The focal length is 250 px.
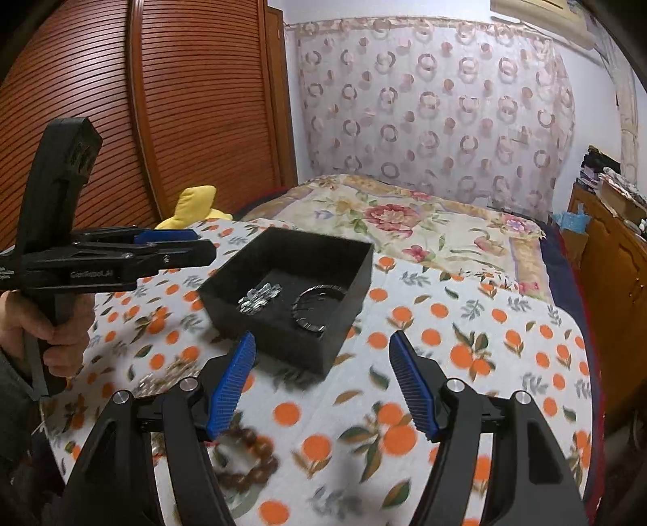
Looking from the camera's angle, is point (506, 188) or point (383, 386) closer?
point (383, 386)

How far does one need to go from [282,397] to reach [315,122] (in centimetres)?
226.4

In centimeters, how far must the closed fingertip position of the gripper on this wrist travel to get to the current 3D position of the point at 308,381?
8.4

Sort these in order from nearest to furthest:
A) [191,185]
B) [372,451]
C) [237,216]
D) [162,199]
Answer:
1. [372,451]
2. [162,199]
3. [191,185]
4. [237,216]

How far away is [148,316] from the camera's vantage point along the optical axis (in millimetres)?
260

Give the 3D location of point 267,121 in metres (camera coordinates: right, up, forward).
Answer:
(-0.281, 0.789, 1.100)

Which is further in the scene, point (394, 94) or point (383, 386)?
point (394, 94)

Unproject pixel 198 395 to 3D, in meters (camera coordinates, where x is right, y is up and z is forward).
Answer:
(-0.041, -0.041, 0.069)

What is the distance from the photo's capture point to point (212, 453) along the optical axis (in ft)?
0.459

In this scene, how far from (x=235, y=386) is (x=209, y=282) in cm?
15.3

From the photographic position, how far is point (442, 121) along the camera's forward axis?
1.455 meters

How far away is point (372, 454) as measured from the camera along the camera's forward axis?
0.457 feet

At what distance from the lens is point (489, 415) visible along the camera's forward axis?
0.060 m

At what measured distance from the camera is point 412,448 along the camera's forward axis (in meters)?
0.138

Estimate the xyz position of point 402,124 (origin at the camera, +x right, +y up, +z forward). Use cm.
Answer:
(62.7, 115.5, 162.0)

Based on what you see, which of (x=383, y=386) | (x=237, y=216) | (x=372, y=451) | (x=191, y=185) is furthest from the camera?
(x=237, y=216)

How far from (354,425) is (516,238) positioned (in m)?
1.125

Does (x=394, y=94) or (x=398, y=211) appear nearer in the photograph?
(x=398, y=211)

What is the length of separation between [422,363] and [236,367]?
0.075m

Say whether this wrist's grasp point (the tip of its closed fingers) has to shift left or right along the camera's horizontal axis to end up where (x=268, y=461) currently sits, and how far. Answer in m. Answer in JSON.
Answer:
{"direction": "left", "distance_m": 0.038}

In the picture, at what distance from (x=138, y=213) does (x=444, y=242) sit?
1148mm

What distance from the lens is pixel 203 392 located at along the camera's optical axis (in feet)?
0.236

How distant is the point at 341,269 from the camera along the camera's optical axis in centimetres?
27.1

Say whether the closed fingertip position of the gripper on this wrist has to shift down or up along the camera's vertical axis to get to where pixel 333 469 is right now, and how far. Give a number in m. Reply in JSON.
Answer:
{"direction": "down", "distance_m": 0.099}

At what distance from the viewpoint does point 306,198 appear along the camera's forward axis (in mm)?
1154

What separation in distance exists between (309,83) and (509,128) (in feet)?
5.504

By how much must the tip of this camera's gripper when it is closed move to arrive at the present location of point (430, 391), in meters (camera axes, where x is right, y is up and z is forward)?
(0.036, -0.004, -0.057)
